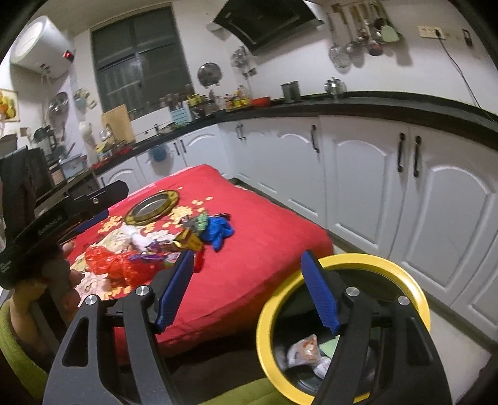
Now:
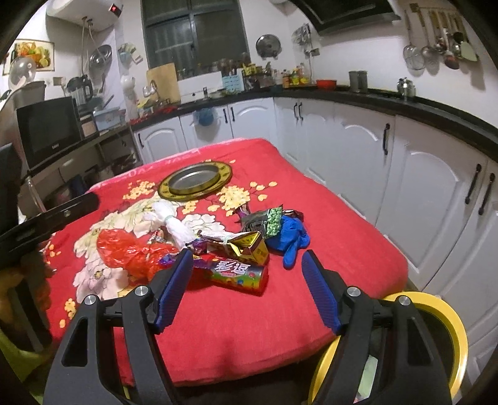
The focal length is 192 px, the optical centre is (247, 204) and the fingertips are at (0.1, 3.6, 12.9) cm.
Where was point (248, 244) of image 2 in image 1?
[182, 236]
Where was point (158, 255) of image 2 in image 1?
[128, 257]
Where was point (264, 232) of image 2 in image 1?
[195, 229]
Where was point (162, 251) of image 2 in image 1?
[130, 255]
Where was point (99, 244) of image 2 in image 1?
[87, 257]
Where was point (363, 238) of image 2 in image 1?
[277, 221]
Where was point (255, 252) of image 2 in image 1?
[189, 242]
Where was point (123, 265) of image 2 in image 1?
[106, 270]
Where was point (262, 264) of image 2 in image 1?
[198, 251]
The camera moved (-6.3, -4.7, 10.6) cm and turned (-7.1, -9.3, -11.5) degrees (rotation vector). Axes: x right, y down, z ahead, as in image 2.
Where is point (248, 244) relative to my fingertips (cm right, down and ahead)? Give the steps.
In image 1: (182, 236)
Lens distortion: small
Without the rotation = (182, 236) rotated by (7.1, 9.3, 11.5) degrees = (213, 201)
Parallax in y = 201 − 244 = -43 px
Pixels from centre = 201 − 204 = -3 px
Depth = (focal length × move down − pixels from centre × move ahead) / parallax = (192 × (-4.7) − (-3) × 10.6) / (-43) = (-902.4 − (-31.8)) / (-43) = -870.6 / (-43) = 20.2 cm
Right of the camera = (x − centre x) × depth / focal length = (248 − 247) × 20.2 / 192 = 0.1 cm
Down from the camera = (y − centre y) × depth / focal length = (244 − 204) × 20.2 / 192 = 4.2 cm
Offset = (right, down, depth) − fingertips = (0.1, 4.2, 20.2) − (0.1, 3.6, 12.9) = (0.0, 0.6, 7.3) cm
Is that point where the fingertips would close? no
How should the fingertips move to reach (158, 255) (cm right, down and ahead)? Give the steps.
In image 1: (128, 257)
Lens distortion: large, but it has little effect on this depth
Without the rotation = (128, 257) rotated by (7.1, 9.3, 11.5) degrees = (164, 210)
Parallax in y = 210 − 255 = -45 px
Pixels from centre = 210 − 204 = 6 px
Depth = (focal length × move down − pixels from centre × move ahead) / parallax = (192 × (-4.7) − 6 × 10.6) / (-45) = (-902.4 − 63.6) / (-45) = -966 / (-45) = 21.5 cm
Right of the camera ≈ -11.1 cm
Down from the camera ≈ 6.4 cm
Offset = (right, down, depth) − fingertips = (-11.1, 6.4, 21.5) − (0.1, 3.6, 12.9) = (-11.2, 2.8, 8.6) cm
Is that point where the fingertips would close? no
